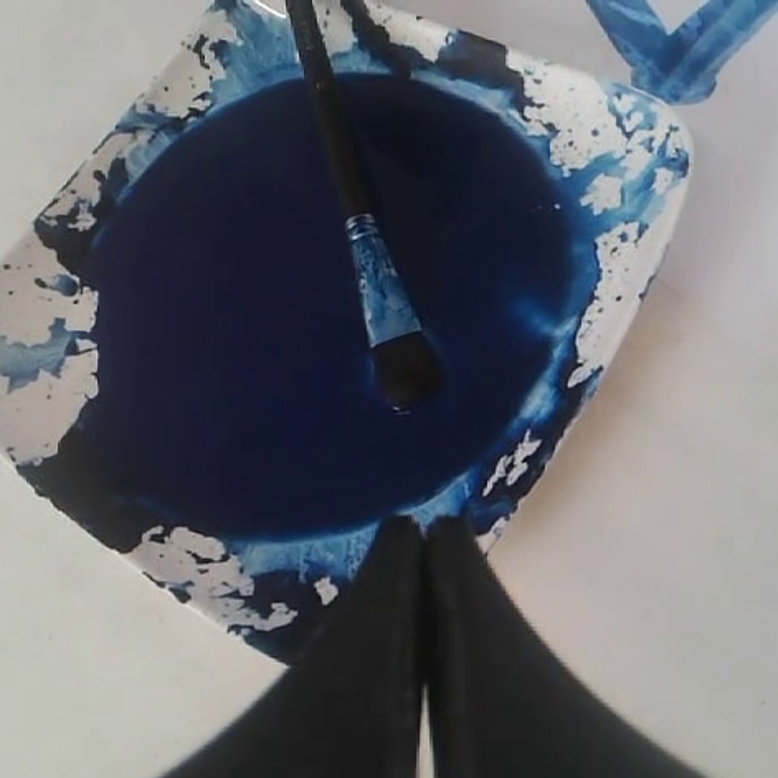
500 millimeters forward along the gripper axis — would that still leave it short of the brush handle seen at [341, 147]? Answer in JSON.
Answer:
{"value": false}
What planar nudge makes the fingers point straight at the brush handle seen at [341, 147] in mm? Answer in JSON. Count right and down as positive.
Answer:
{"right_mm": -31, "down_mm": -37}
